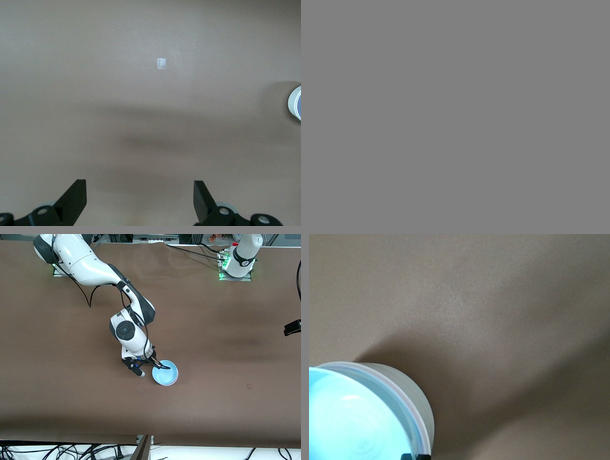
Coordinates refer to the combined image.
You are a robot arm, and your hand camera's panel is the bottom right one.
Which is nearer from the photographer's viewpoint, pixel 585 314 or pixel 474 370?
pixel 585 314

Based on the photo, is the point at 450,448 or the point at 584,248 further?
the point at 450,448

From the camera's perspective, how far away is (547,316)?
0.193 m

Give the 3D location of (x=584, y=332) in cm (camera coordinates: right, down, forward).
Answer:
(8.2, -0.9, 18.9)

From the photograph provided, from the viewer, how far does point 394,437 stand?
19.5 centimetres

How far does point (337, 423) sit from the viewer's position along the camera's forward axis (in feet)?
0.644

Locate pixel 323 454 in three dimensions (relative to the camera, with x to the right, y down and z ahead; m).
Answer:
(-0.103, 0.081, 0.195)

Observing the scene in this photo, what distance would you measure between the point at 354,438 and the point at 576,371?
16.6 cm

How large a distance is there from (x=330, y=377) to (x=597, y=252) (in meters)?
0.193

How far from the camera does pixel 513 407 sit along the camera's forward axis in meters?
0.207

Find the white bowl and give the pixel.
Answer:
[409, 391]

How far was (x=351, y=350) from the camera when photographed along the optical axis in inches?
9.07

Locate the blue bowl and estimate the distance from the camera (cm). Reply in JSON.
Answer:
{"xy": [320, 434], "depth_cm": 19.5}

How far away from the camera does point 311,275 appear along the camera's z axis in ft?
0.751

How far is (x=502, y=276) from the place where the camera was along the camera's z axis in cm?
19.6

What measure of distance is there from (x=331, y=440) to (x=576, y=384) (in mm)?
183

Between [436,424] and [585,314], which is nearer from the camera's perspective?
[585,314]

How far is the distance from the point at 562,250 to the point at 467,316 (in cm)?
7.4

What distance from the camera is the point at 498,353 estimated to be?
0.204 metres
